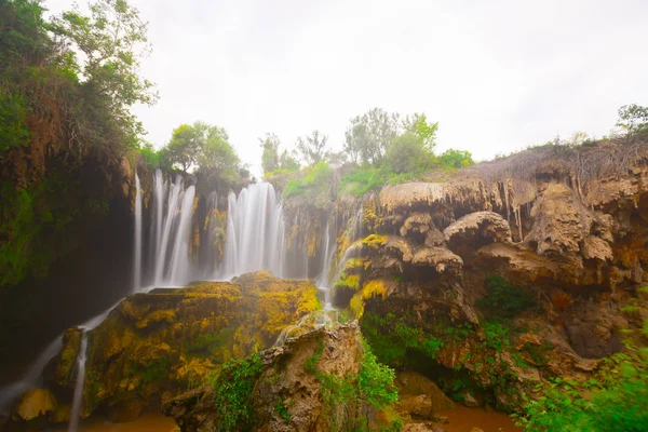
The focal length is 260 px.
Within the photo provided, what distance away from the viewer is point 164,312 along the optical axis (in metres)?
10.1

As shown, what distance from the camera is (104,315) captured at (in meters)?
13.0

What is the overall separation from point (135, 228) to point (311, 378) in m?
14.6

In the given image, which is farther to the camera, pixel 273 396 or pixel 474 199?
pixel 474 199

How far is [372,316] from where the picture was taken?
11.1m

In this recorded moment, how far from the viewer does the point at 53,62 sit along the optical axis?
9.12 meters

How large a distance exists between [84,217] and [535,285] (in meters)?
19.1

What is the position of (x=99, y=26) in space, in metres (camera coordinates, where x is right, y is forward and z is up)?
(-8.69, 10.19, 7.35)

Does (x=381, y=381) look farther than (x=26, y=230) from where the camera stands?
No

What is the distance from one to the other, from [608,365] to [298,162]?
26.9m

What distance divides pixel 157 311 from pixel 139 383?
238cm

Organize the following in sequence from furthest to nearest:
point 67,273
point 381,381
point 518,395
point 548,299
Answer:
point 67,273 > point 548,299 > point 518,395 > point 381,381

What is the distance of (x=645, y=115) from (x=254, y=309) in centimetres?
1732

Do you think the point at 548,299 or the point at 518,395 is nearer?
the point at 518,395

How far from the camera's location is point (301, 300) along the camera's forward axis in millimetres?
11547

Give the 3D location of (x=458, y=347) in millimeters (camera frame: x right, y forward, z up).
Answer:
(5183, 10125, -5058)

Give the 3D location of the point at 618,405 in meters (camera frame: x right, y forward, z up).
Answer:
(3.09, 2.75, -1.99)

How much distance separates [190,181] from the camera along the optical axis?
18.6 meters

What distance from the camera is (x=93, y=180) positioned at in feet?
36.0

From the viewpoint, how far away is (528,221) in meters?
11.5

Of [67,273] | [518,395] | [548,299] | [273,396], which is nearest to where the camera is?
[273,396]

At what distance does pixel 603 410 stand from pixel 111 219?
17.4 meters

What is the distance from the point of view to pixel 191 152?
19.2 m
